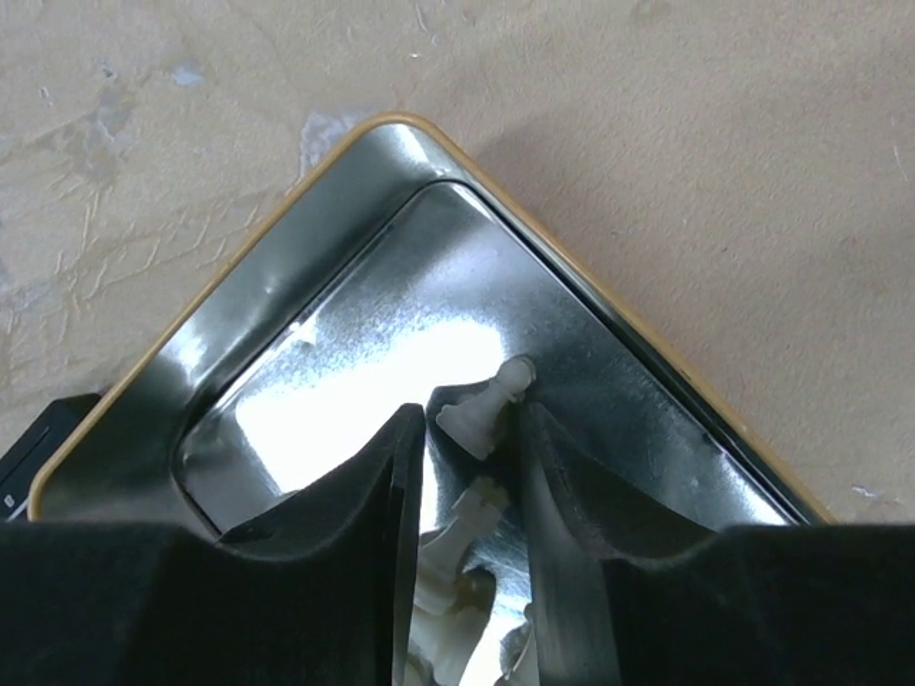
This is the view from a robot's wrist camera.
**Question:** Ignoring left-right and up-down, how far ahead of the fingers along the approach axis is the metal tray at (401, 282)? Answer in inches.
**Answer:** 1.2

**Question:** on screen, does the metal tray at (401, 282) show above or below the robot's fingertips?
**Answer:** above

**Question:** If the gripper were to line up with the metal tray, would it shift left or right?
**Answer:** left

